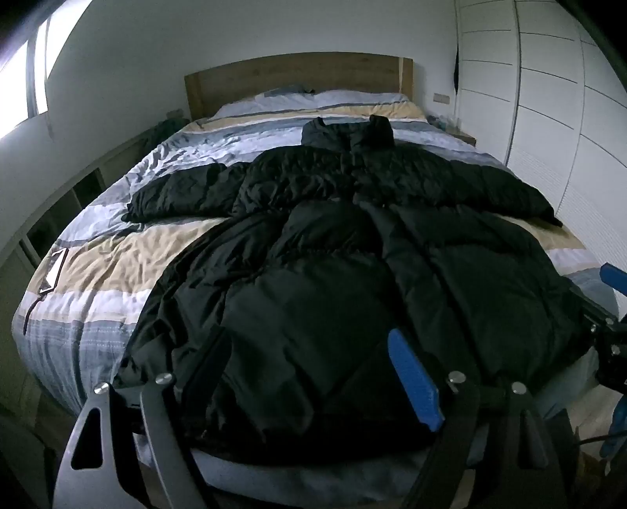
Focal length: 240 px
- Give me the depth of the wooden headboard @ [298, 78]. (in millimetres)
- about 1493 mm
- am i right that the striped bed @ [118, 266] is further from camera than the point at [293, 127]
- no
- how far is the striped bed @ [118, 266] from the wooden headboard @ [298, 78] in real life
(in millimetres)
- about 1869 mm
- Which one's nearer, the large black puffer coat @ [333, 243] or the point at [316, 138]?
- the large black puffer coat @ [333, 243]
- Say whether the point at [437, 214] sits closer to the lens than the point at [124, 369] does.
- no
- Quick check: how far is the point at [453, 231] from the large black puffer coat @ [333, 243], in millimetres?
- about 165 mm
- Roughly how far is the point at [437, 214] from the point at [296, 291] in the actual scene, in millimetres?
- about 234 mm
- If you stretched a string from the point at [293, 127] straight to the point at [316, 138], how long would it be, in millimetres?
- about 479 mm
